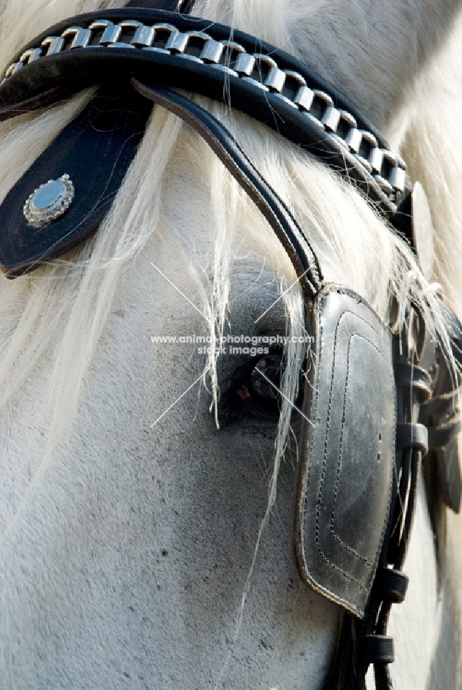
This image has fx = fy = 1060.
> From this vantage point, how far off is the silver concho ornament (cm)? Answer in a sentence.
That's 52.2 centimetres.
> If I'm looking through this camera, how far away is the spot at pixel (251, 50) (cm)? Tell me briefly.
54.8 centimetres from the camera.
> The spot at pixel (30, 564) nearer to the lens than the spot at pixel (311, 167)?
Yes.
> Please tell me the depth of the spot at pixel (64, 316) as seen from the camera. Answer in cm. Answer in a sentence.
The camera is 51.3 centimetres from the spot at pixel (64, 316).
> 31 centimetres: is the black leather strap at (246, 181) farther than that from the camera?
Yes.
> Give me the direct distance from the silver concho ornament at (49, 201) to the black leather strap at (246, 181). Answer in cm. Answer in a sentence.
My estimate is 9.9 centimetres.
